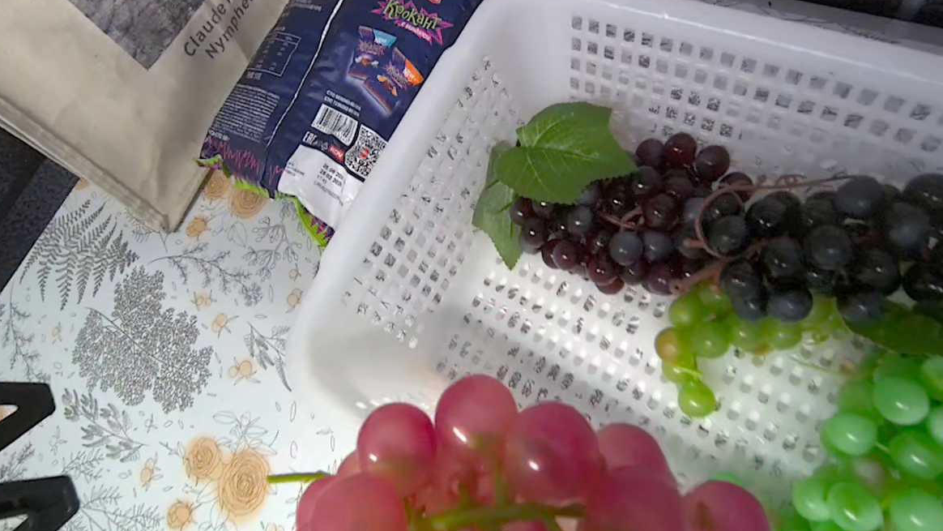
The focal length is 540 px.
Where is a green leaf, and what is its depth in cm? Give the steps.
Pixel: (566, 152)
Edges: (505, 183), (609, 129)
Size in pixels = √((609 − 505)² + (183 − 129)²) = 117 px
Physical size ≈ 6.6 cm
Depth = focal length × physical size ÷ size in pixels = 540 × 6.6 ÷ 117 = 30.5 cm
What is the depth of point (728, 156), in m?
0.312
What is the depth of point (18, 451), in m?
0.466
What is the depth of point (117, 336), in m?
0.472
